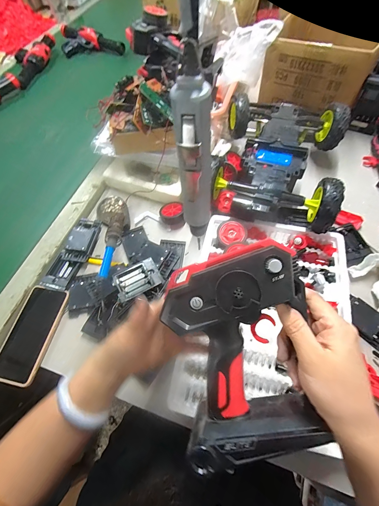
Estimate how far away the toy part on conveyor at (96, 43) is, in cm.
94.9
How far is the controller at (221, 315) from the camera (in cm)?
25.9
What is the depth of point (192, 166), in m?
0.249
